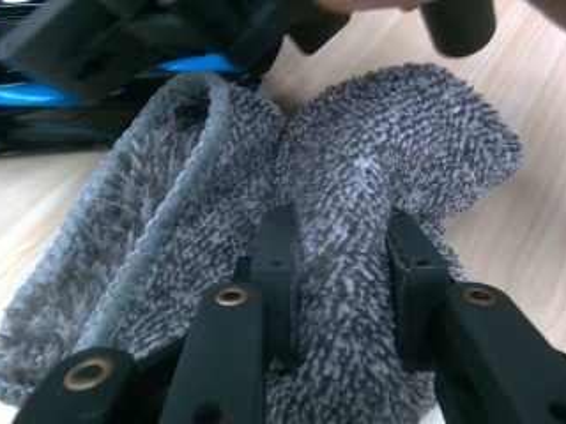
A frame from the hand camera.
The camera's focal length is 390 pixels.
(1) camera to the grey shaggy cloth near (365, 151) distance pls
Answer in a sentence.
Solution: The z-distance from the camera to the grey shaggy cloth near (365, 151) is 77 mm.
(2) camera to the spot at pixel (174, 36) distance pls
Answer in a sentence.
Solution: The z-distance from the camera to the spot at pixel (174, 36) is 84 mm.
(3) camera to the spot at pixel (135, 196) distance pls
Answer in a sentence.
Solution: The z-distance from the camera to the spot at pixel (135, 196) is 89 mm.
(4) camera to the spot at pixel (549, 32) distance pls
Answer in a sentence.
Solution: The z-distance from the camera to the spot at pixel (549, 32) is 221 mm.
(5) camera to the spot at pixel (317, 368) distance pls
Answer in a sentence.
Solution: The z-distance from the camera to the spot at pixel (317, 368) is 63 mm.
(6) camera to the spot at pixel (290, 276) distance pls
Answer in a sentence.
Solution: The z-distance from the camera to the spot at pixel (290, 276) is 65 mm.
